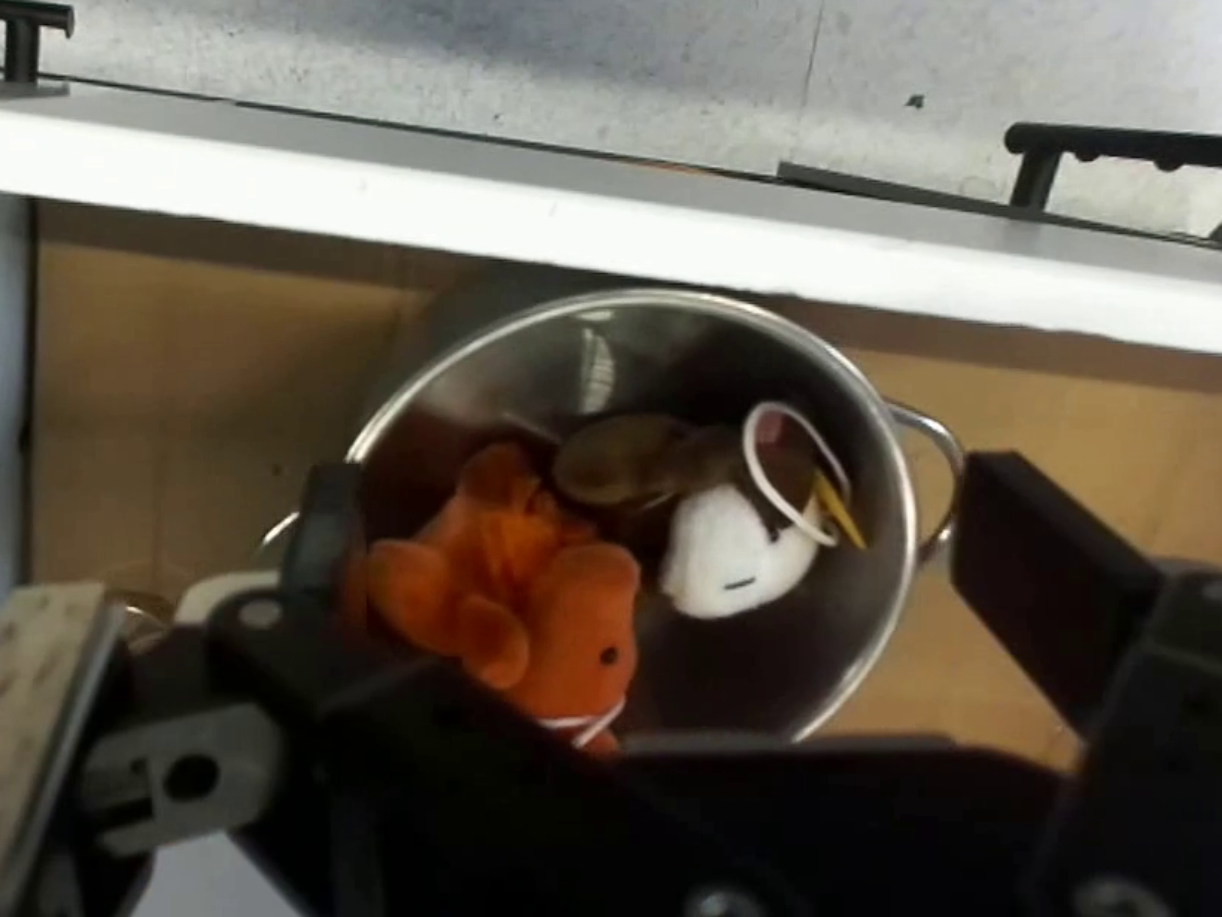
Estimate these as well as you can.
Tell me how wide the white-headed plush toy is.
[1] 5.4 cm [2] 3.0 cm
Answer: 2
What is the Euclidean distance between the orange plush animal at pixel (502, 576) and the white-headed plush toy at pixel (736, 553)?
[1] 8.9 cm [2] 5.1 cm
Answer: 2
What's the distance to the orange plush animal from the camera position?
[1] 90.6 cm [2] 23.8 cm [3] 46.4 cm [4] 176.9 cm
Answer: 2
